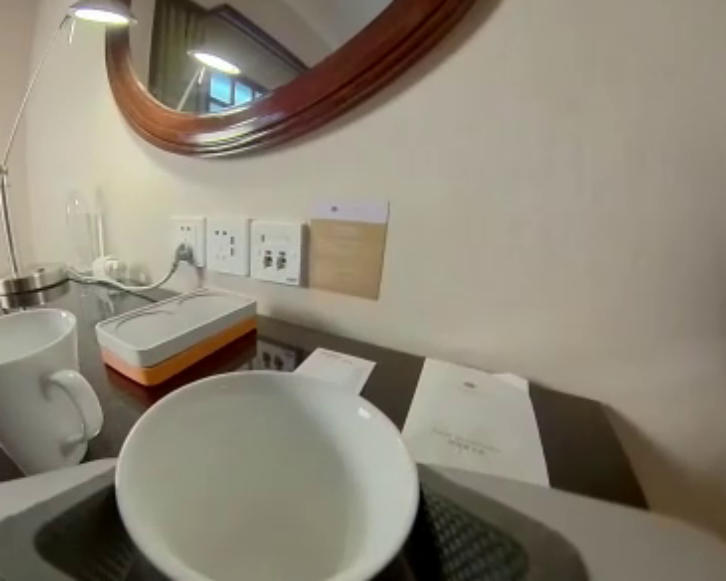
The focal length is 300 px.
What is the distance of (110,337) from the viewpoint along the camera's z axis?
21.6 cm

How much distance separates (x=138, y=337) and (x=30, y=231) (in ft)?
4.030

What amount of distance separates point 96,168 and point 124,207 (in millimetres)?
176

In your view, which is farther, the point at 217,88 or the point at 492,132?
the point at 217,88

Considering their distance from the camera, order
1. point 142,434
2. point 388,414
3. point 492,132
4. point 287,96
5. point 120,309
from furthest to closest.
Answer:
1. point 120,309
2. point 287,96
3. point 492,132
4. point 388,414
5. point 142,434

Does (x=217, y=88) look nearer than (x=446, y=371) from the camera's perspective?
No

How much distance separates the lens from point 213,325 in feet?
0.951

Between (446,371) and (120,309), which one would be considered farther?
(120,309)

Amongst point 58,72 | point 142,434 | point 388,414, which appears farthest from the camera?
point 58,72

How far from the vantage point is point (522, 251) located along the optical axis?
324 millimetres

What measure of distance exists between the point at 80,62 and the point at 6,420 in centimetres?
100.7

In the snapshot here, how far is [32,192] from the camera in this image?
69.1 cm

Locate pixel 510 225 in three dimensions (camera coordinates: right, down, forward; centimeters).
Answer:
(15.9, -6.9, 32.3)

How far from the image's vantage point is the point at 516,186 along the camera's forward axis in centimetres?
31.4

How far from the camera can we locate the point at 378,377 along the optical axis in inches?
11.97

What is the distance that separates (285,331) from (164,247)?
327 millimetres

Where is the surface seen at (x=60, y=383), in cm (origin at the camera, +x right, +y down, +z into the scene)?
(-14.8, 4.6, 9.6)

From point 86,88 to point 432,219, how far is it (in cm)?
90.9

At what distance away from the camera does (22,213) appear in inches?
26.98

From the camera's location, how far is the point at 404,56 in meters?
0.298

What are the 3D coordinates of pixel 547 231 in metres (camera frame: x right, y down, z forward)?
(0.197, -0.062, 0.312)

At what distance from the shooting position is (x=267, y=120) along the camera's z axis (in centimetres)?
35.5

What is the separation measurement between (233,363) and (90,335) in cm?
21.5
